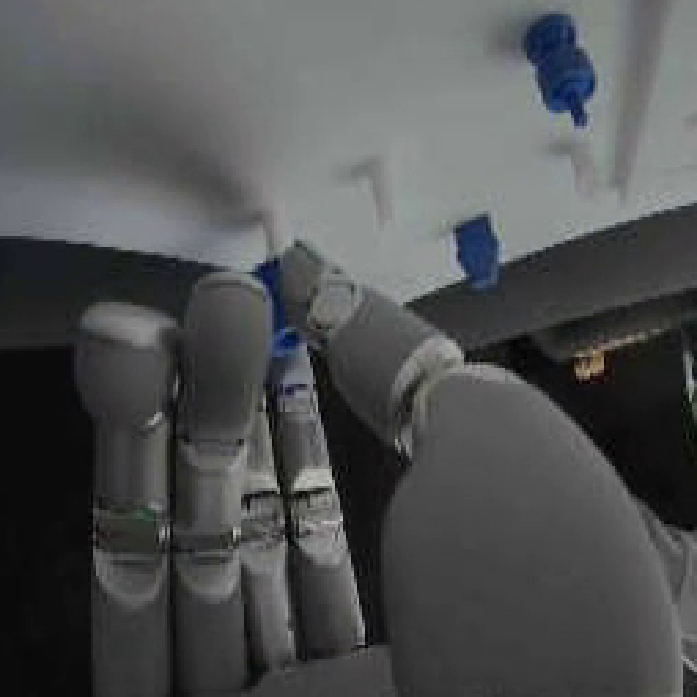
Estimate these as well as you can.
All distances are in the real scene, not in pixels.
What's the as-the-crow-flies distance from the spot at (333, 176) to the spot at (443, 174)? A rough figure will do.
41 mm.
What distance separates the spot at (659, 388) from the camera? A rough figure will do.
2022 mm.
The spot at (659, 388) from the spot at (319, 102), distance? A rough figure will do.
2906 mm.
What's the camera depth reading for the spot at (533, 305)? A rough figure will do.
403 mm.
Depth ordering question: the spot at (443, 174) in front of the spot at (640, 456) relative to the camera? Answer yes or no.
Yes.
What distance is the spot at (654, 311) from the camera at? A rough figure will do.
1035 mm.
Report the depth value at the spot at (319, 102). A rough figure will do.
90 mm.
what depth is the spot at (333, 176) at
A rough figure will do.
120 mm.
